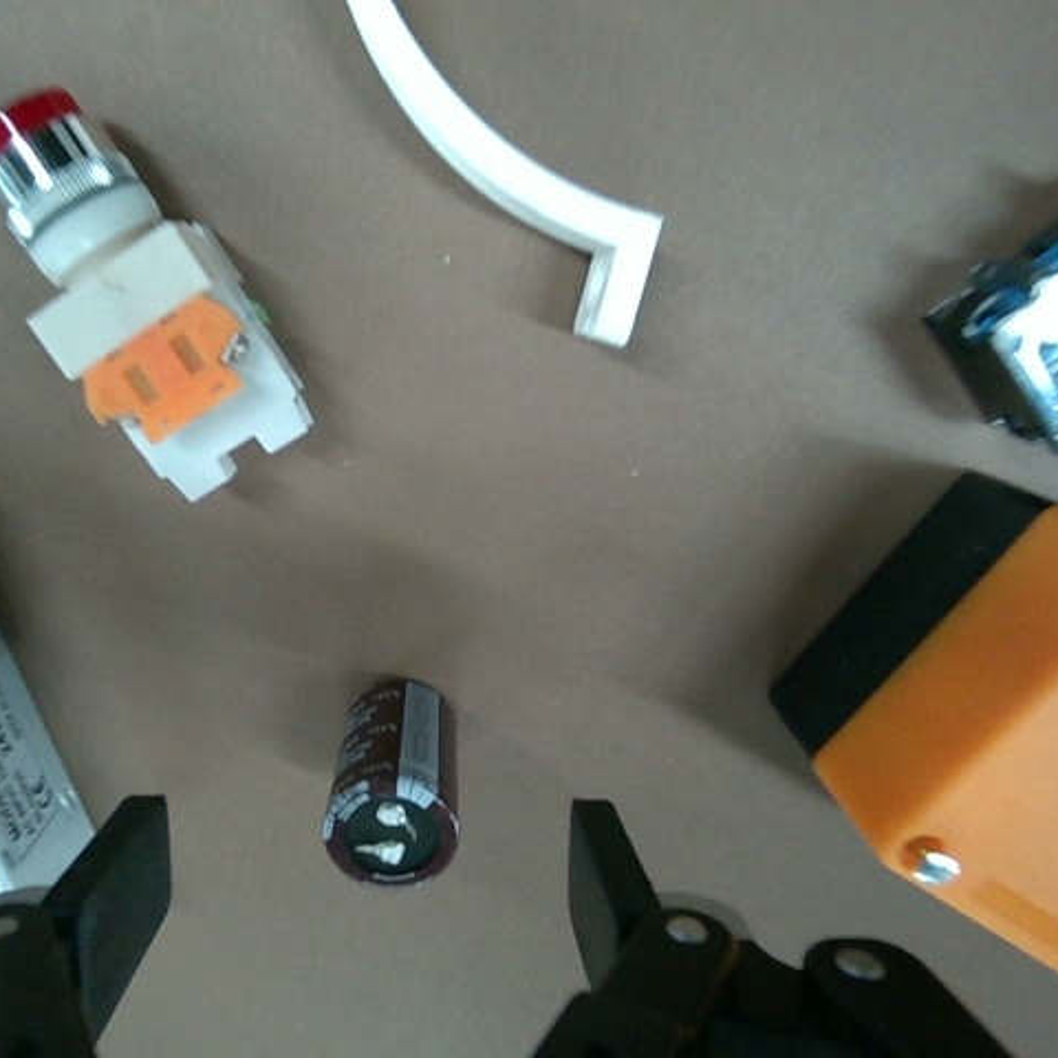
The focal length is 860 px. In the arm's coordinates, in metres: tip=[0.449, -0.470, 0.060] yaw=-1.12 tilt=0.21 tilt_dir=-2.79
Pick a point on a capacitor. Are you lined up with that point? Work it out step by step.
Capacitor: at (393, 781)
Where the gripper would land: (374, 807)
Gap right in the image ≈ 0.004 m
Gap up in the image ≈ 0.005 m
Image right, in the arm's axes = (cos(yaw), sin(yaw)) = (cos(-1.12), sin(-1.12)) = (0.436, -0.900)
Image up, in the arm's axes = (-sin(yaw), cos(yaw)) = (0.900, 0.436)
Move = gap right × image right + gap up × image up = 0.004 × (0.436, -0.900) + 0.005 × (0.900, 0.436) = (0.006, -0.001) m
Target = tip + move = (0.449, -0.470) + (0.006, -0.001) = (0.455, -0.471) m
Distance to move = √(0.006² + (-0.001)²) = 0.006 m
Lined up (within 0.02 m)? 0.006 < 0.02, so yes
